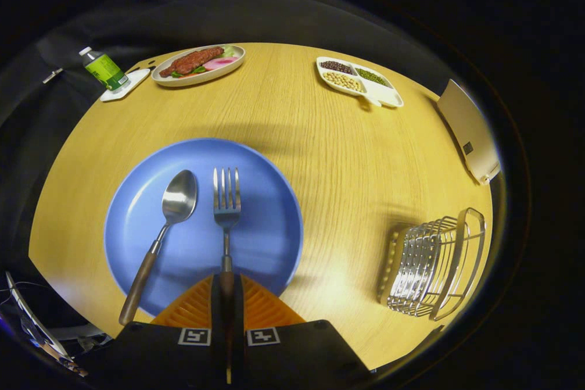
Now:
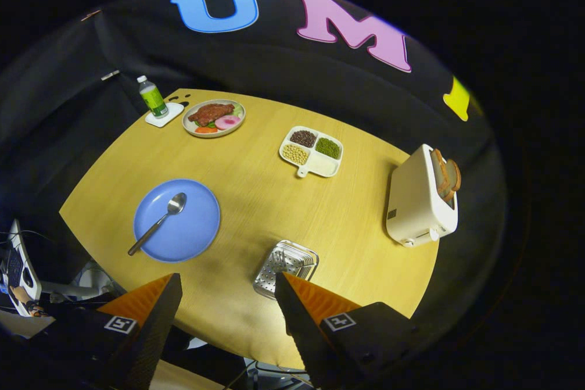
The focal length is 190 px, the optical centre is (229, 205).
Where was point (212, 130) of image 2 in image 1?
[202, 74]
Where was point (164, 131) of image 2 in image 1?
[129, 100]
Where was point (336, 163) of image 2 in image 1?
[393, 91]
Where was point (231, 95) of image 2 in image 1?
[210, 45]
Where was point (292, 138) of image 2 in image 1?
[326, 67]
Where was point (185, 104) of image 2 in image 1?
[151, 67]
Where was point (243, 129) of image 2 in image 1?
[250, 66]
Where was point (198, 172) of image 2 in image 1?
[204, 128]
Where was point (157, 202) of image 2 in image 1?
[141, 205]
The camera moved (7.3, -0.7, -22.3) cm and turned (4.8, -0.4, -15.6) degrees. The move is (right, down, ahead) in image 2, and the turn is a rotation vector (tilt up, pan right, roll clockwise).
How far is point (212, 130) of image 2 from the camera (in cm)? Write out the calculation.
In image 1: (202, 74)
Lens distortion: too large to triangulate
Depth ~ 51.3 cm
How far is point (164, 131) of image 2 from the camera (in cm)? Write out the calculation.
In image 1: (129, 100)
Lens distortion: too large to triangulate
Depth ~ 56.2 cm
